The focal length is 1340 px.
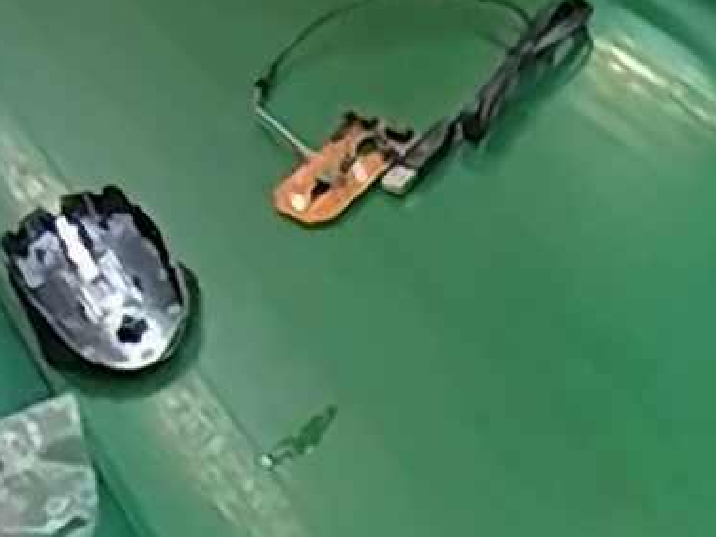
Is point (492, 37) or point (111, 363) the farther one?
point (492, 37)

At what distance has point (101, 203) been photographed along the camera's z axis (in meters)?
0.611

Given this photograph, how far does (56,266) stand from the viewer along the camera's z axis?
59.2 centimetres

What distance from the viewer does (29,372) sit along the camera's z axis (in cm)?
54.7

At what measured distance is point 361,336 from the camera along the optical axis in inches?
21.18

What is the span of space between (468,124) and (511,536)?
0.195m

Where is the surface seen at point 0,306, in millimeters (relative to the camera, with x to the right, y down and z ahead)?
(-150, 16, 573)

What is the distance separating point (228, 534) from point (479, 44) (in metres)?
0.328

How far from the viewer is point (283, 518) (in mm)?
479

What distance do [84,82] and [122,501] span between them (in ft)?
1.244

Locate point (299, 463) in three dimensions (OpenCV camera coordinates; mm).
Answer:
(-21, 72, 496)

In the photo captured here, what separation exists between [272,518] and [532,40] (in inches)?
11.05

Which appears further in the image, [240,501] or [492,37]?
[492,37]

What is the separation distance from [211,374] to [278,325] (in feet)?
0.118

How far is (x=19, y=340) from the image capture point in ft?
1.828

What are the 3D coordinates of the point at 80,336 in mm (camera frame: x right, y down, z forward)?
(-112, 28, 550)

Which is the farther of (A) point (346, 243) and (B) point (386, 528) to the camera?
(A) point (346, 243)

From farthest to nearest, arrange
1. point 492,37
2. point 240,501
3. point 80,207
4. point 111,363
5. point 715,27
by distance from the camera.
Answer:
1. point 715,27
2. point 492,37
3. point 80,207
4. point 111,363
5. point 240,501

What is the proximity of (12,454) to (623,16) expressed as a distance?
502 millimetres

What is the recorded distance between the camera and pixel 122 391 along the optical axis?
543mm

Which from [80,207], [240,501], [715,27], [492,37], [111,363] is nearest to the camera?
[240,501]

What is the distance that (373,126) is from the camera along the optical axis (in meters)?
0.619

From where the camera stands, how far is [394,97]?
688 mm
